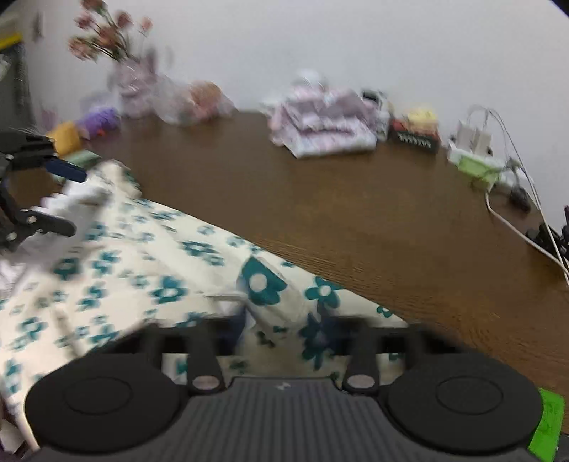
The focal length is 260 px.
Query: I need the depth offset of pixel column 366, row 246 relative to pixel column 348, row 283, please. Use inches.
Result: 1.5 in
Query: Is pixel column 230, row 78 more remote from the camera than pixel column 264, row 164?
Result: yes
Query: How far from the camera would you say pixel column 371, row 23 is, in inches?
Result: 17.2 in
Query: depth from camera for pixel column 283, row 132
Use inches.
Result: 17.4 in
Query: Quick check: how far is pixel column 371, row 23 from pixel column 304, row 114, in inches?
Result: 13.3 in
